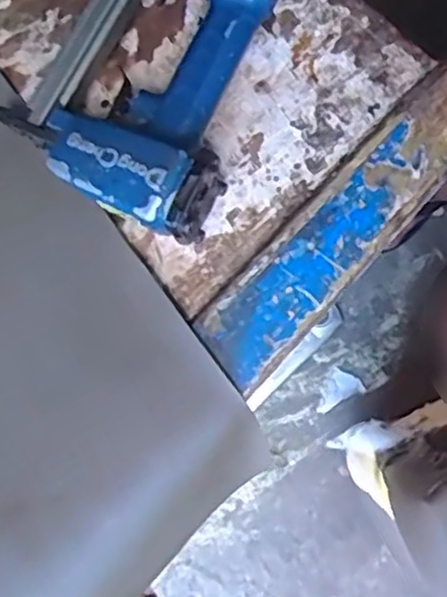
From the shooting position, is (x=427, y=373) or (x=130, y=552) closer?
(x=130, y=552)

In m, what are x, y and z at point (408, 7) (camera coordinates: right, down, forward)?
(0.367, -0.575, 1.228)

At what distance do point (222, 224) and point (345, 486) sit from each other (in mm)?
773

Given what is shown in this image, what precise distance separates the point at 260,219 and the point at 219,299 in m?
0.06

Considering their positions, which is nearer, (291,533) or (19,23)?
(19,23)

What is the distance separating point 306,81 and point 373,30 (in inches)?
2.26

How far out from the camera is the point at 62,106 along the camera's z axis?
0.40 m

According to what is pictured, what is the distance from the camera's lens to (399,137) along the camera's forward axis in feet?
1.31

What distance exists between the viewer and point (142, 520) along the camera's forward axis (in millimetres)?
406

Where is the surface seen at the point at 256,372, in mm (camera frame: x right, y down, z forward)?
(20, 39, 397)

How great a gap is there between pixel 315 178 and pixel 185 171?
90 mm

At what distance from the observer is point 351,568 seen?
1077mm

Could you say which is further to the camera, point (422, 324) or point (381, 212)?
point (422, 324)

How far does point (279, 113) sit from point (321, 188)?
0.06 meters

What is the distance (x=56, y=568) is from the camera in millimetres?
399

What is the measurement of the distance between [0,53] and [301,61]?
19.6 cm

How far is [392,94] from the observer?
407 millimetres

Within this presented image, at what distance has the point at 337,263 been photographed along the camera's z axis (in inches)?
15.67

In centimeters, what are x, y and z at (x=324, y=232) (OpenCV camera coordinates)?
(6.1, -4.1, 40.0)

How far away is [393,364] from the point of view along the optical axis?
1.10 meters

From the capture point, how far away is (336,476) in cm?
108.8
